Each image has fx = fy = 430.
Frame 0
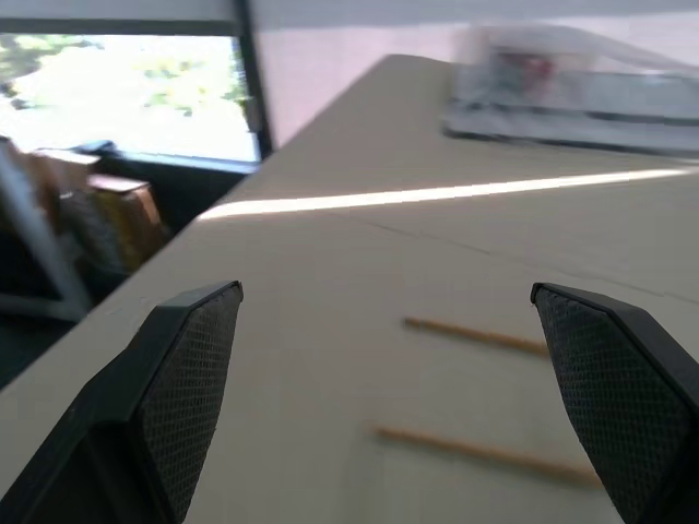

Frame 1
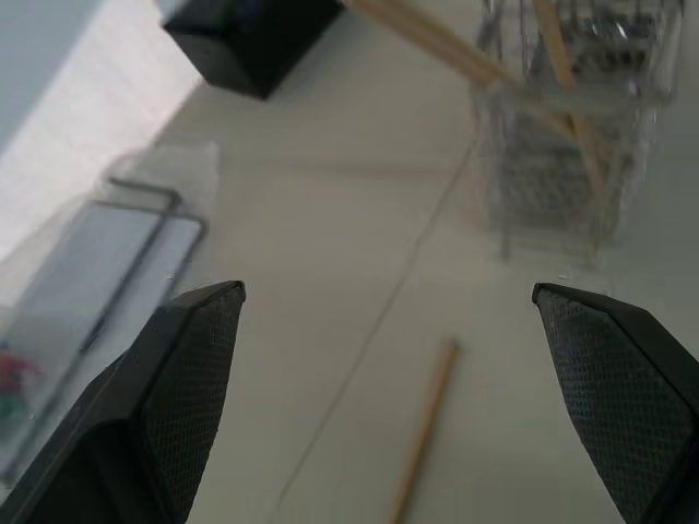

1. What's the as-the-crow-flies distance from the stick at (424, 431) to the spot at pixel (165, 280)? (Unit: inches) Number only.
11.3
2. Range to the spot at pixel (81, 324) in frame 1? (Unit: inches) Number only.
16.4
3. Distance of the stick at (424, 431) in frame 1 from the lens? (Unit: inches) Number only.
10.1
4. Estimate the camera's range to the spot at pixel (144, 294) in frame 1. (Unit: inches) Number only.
16.4
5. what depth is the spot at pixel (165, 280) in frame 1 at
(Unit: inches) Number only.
16.4
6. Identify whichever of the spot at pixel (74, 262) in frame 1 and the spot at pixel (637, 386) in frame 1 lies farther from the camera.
spot at pixel (74, 262) in frame 1
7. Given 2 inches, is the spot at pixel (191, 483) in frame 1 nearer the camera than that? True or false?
False
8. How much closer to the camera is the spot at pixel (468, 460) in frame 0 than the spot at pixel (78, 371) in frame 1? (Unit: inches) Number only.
8.4
